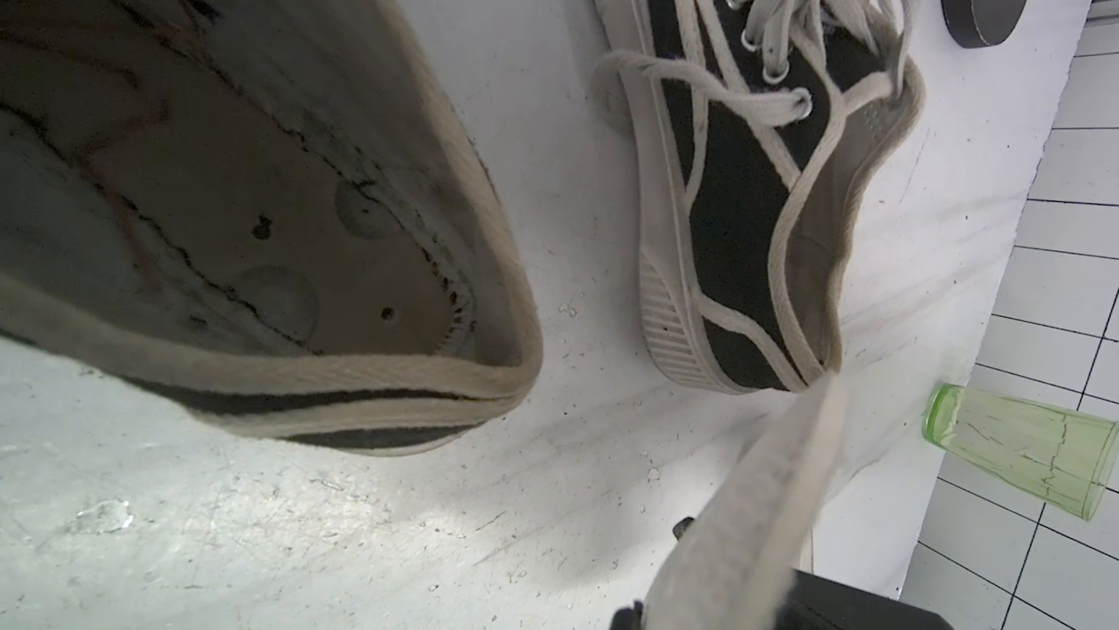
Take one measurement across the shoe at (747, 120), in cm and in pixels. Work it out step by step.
True size: about 10.0 cm
Opposite edges: (634, 133), (921, 102)
Size in pixels = sqrt((921 - 634)^2 + (133 - 102)^2) = 289 px
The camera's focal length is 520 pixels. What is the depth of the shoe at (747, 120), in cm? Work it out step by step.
Distance from the camera = focal length * true size / size in pixels = 520 * 10.0 / 289 = 18.0 cm
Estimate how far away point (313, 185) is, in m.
0.129
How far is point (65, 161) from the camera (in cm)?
10.3
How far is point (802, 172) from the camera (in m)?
0.164
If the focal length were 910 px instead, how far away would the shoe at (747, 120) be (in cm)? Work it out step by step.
Distance from the camera = focal length * true size / size in pixels = 910 * 10.0 / 289 = 31.5 cm
